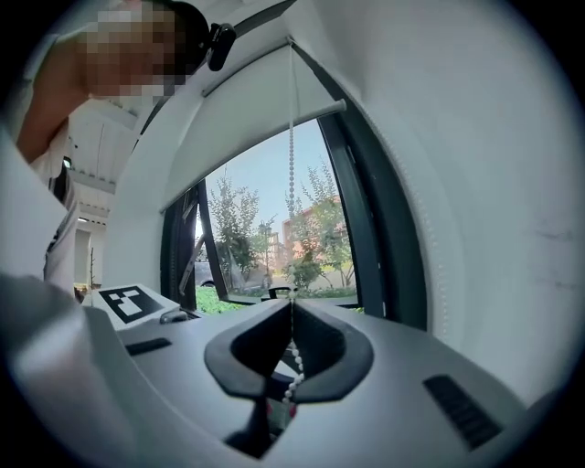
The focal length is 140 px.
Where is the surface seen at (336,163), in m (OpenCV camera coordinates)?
(0.084, -0.127, 0.240)

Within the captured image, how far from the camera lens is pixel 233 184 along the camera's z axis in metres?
0.57

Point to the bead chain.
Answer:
(299, 362)

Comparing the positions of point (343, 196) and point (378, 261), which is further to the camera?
point (343, 196)

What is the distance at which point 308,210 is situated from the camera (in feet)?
1.44

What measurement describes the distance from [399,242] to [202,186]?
819 millimetres

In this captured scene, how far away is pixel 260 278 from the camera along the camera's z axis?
21.20 inches

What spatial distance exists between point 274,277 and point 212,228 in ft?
1.30

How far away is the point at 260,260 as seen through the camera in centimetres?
53.5

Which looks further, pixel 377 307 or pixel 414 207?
pixel 377 307

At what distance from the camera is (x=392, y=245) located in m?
0.15

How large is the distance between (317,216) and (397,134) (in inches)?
12.66

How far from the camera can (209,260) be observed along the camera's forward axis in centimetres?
62.3

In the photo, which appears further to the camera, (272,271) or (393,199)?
(272,271)

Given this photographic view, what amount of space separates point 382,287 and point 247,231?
19.61 inches

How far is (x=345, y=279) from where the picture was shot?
0.41m

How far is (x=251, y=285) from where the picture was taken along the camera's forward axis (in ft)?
1.83

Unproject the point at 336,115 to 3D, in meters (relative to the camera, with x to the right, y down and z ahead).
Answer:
(0.098, -0.253, 0.245)
